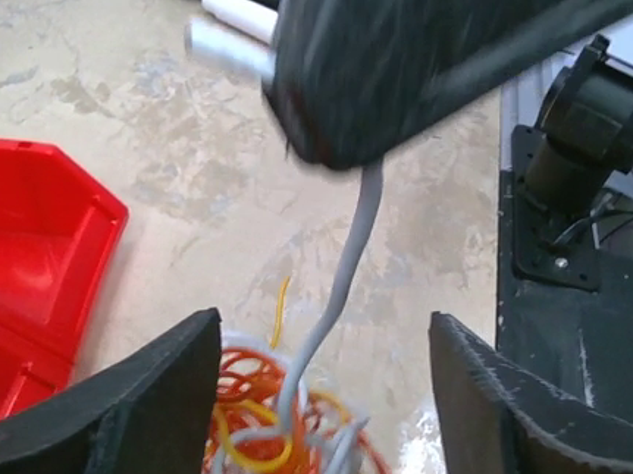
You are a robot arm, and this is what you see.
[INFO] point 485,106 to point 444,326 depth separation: 472 mm
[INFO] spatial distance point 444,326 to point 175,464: 64 mm
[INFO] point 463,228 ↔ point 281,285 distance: 167 mm
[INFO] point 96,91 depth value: 525 mm
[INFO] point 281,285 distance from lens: 412 mm
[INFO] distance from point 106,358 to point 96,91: 273 mm
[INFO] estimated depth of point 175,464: 109 mm
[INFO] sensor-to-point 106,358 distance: 357 mm
